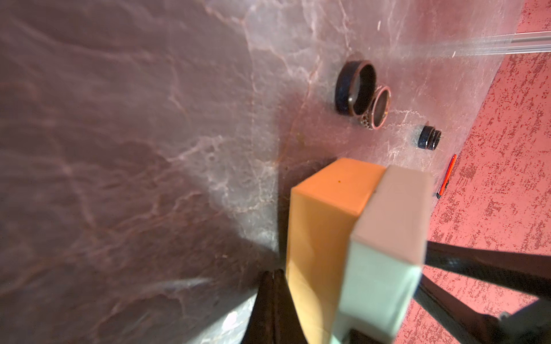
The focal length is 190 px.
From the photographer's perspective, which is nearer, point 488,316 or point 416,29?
point 488,316

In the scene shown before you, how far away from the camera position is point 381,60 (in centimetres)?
10.5

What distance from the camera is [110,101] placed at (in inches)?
1.55

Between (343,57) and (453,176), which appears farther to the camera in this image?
(453,176)

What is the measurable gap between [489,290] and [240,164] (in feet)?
2.67

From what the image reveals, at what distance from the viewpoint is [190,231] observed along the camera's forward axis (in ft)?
0.20

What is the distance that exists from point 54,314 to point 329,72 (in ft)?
0.35

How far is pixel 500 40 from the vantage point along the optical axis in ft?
1.19

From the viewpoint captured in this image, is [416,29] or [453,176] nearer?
[416,29]

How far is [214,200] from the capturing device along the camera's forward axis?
6.3 cm

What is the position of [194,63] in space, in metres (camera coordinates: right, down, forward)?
(-0.019, -0.024, 0.047)

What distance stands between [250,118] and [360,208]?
45mm

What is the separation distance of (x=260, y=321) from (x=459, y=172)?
769 mm

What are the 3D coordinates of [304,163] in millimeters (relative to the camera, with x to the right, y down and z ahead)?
(14, -3, 88)

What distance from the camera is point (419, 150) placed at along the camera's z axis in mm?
226

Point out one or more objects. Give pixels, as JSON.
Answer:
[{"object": "rings", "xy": [343, 89]}]

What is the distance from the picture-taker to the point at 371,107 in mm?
99

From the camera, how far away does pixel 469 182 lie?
1.860ft
